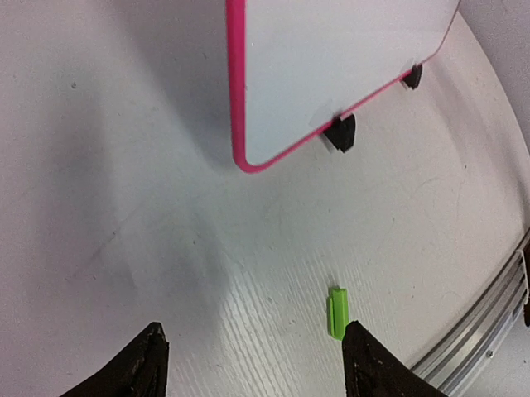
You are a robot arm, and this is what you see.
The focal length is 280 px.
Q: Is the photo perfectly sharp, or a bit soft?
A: A bit soft and slightly blurry
Q: left or right for the spot at pixel (336, 313)
A: right
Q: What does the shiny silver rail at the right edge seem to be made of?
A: Metal, perhaps aluminium
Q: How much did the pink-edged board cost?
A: Can't tell from the photo
